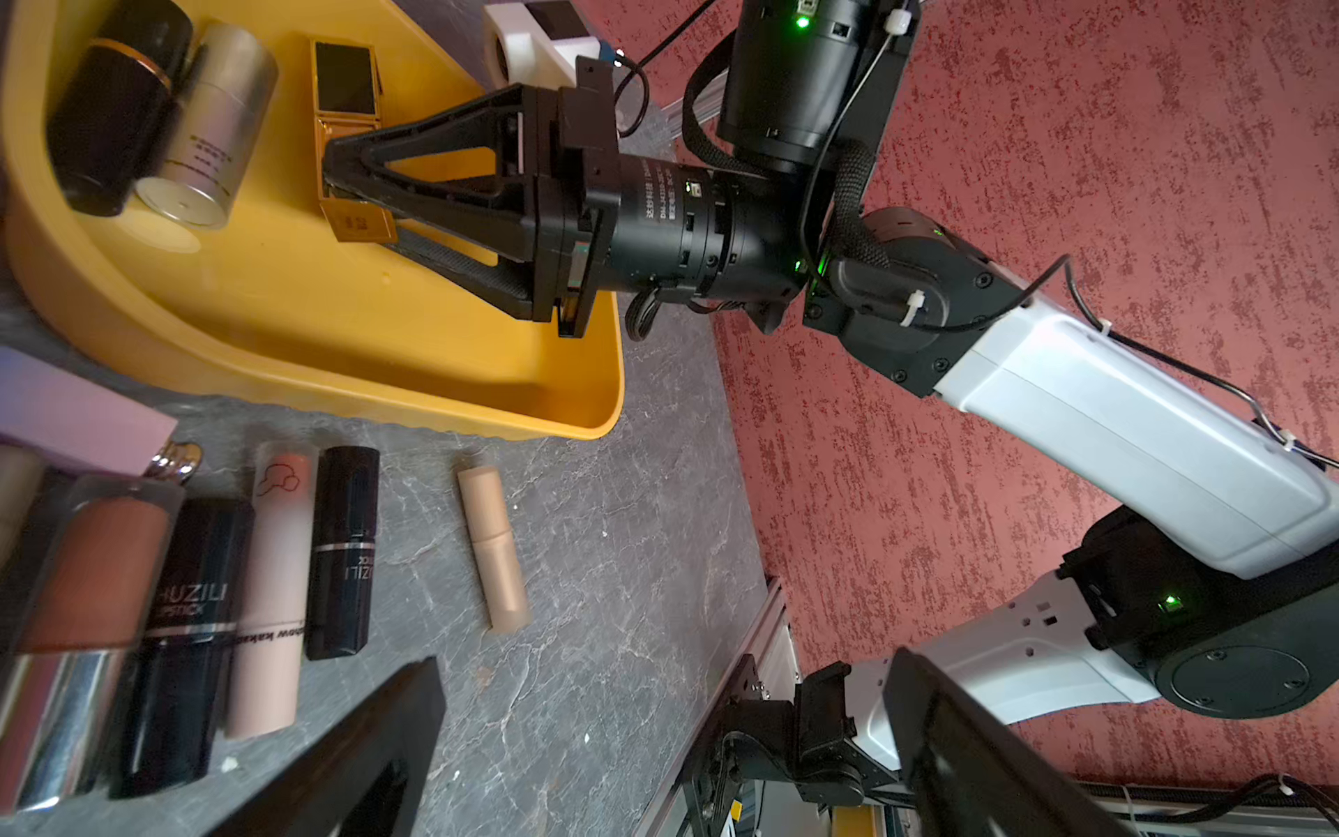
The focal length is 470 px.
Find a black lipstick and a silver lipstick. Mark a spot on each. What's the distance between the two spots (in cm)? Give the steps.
Black lipstick: at (116, 109), depth ≈ 14.8 cm
Silver lipstick: at (210, 123), depth ≈ 16.6 cm
Difference in the image plane ≈ 1.4 cm
Depth difference = 16.6 - 14.8 = 1.8 cm
Straight-line distance = √(difference in the image plane² + depth difference²) = √(1.4² + 1.8²) = 2.3 cm
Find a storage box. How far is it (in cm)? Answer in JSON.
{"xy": [290, 377], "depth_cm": 13.4}
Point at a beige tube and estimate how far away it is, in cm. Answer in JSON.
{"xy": [492, 552], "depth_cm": 24.9}
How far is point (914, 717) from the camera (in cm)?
8.6
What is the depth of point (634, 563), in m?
0.40
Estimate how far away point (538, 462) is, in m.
0.32
